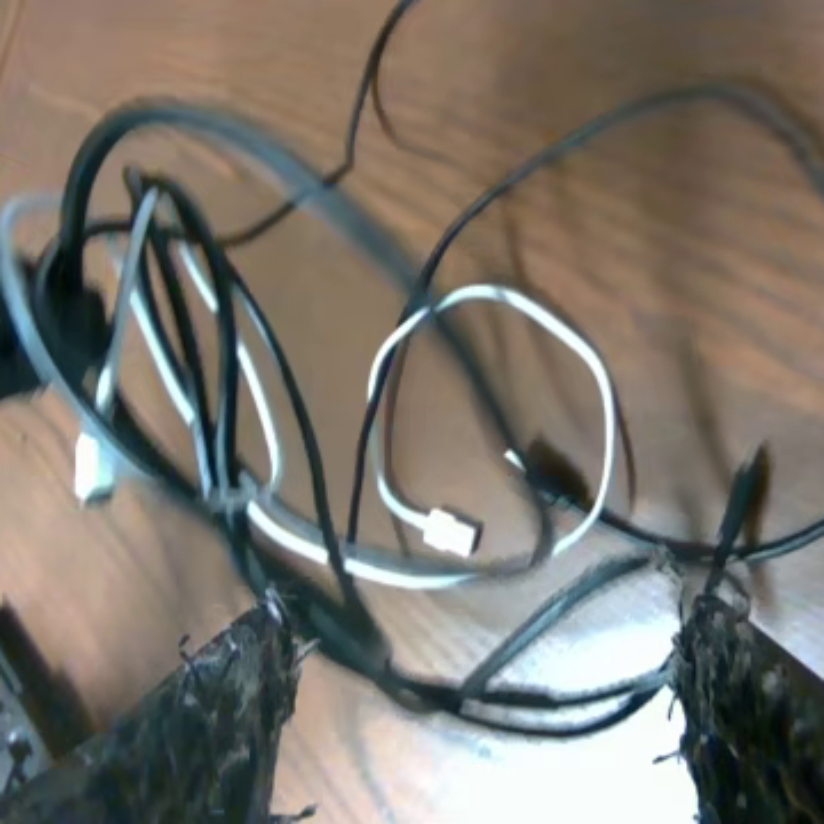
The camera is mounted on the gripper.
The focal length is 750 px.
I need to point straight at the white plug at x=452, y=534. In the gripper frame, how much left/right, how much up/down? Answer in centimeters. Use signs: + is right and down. [-0.6, 12.4]
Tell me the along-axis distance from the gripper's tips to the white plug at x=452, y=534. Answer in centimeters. 21.5
